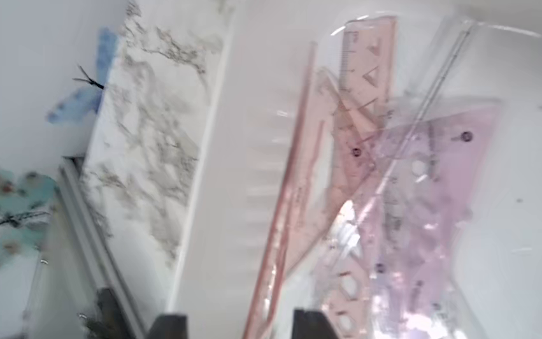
Work out whether the spot at x=537, y=112 or the blurred thin ruler at x=277, y=242 is the more distant one.
the blurred thin ruler at x=277, y=242
How far back from the lens is the spot at x=65, y=136? Round it.
56cm
The spot at x=7, y=302 is how far from the blurred thin ruler at x=277, y=242? Round it.
56cm
Depth order question: does the spot at x=500, y=13 come after the spot at x=421, y=238 going away from the camera? Return a boolean.
false
Which is closer: the spot at x=306, y=250, the spot at x=7, y=302?
the spot at x=306, y=250
